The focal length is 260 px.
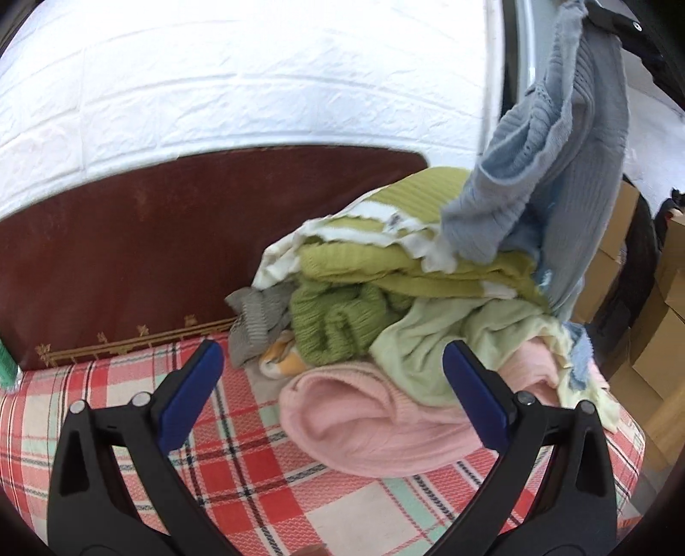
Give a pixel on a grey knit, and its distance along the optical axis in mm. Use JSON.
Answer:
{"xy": [256, 316], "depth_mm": 253}

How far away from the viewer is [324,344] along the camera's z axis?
0.255m

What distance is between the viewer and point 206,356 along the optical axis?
9.3 cm

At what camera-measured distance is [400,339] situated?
0.793 feet

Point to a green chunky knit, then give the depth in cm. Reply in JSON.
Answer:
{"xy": [338, 321], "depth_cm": 24.8}

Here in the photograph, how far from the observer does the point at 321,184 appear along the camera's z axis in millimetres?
333

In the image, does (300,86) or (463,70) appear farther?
(463,70)

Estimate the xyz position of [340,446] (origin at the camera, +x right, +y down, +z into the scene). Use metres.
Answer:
(0.006, 0.166, 0.211)

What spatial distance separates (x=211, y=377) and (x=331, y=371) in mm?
155

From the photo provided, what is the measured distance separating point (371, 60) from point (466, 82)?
24.5 centimetres

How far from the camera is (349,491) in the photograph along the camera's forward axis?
18.5cm

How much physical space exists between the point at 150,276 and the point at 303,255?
208 millimetres

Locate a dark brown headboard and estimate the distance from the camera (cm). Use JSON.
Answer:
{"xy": [128, 248], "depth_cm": 24.9}

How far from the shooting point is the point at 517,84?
0.425 metres

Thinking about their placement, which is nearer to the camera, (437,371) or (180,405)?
(180,405)

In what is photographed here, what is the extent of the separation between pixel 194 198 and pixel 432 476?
0.397 m

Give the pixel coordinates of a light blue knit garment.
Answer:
(556, 149)

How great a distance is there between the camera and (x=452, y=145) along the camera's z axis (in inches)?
17.26

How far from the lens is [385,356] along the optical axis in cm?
23.0

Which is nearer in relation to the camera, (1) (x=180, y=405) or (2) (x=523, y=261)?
(1) (x=180, y=405)

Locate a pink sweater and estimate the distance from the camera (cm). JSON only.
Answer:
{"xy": [377, 410], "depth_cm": 21.5}

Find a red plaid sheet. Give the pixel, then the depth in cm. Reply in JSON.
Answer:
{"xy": [240, 461], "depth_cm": 20.2}

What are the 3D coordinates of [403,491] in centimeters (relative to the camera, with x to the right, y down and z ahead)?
(6.8, 21.2, 18.1)
